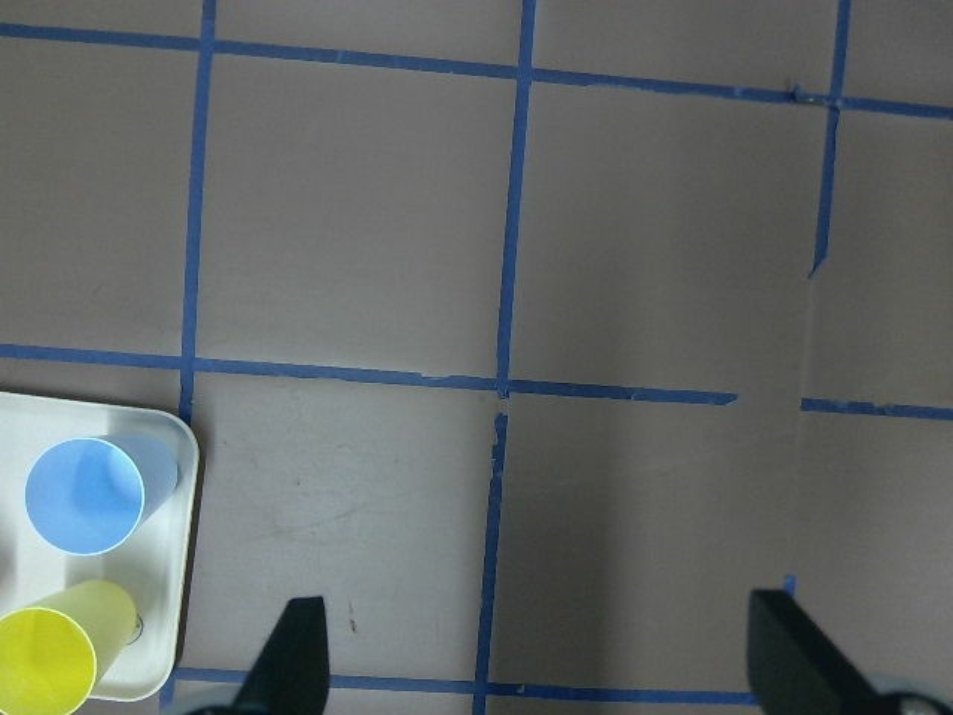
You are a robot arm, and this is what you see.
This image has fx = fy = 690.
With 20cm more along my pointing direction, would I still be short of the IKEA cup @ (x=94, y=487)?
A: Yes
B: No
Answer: A
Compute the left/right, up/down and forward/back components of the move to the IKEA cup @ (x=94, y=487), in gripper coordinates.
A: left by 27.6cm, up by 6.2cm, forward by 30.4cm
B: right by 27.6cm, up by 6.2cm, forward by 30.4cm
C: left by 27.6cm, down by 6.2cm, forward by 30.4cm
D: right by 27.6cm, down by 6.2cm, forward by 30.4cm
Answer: C
